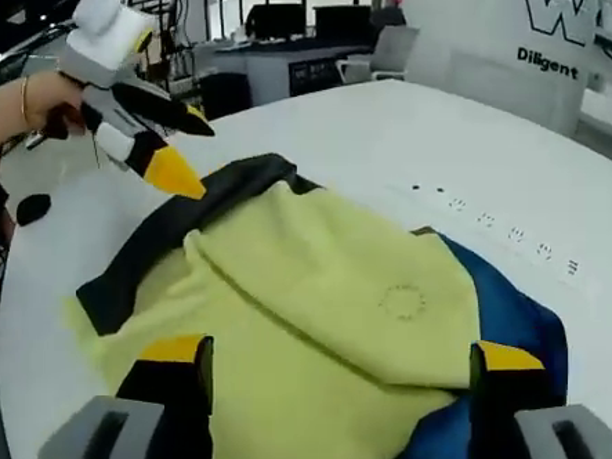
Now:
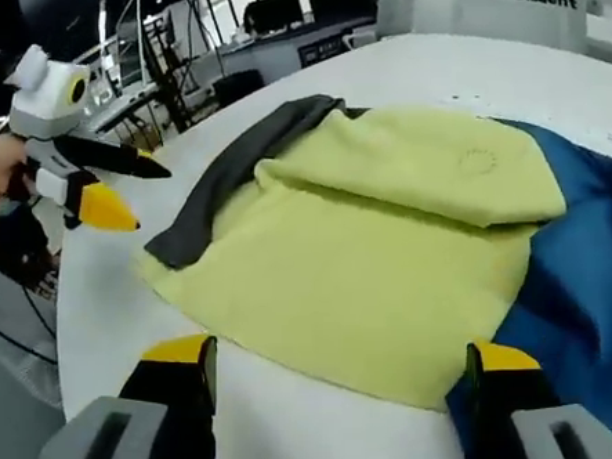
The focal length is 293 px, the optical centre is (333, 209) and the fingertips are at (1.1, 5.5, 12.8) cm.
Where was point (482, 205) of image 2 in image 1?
[389, 360]
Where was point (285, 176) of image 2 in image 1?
[210, 259]
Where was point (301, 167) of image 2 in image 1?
[224, 259]
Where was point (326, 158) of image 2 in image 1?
[253, 249]
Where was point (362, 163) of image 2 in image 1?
[286, 268]
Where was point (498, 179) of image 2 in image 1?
[416, 330]
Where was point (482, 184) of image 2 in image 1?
[398, 334]
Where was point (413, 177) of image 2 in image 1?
[330, 304]
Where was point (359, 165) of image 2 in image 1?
[282, 270]
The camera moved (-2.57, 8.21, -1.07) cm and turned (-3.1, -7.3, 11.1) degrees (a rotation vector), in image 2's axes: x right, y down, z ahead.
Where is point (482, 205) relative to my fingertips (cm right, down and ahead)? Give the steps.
Same point in image 1: (389, 360)
Lens distortion: too large to triangulate
Depth by eye ≈ 17.8 cm
Right of the camera ≈ 10.0 cm
Down from the camera ≈ -0.3 cm
From the fingertips = (right, down, depth) − fingertips = (10.0, -0.3, 17.8) − (1.1, 5.5, 12.8) = (8.9, -5.8, 5.0) cm
If I closed now, would that point be between the fingertips? no
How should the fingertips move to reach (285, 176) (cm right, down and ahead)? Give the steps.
Same point in image 1: (210, 259)
Lens distortion: too large to triangulate
Depth by eye ≈ 28.1 cm
Right of the camera ≈ -4.7 cm
Down from the camera ≈ -3.3 cm
From the fingertips = (right, down, depth) − fingertips = (-4.7, -3.3, 28.1) − (1.1, 5.5, 12.8) = (-5.8, -8.8, 15.3) cm
If I closed now, would that point be between the fingertips? no
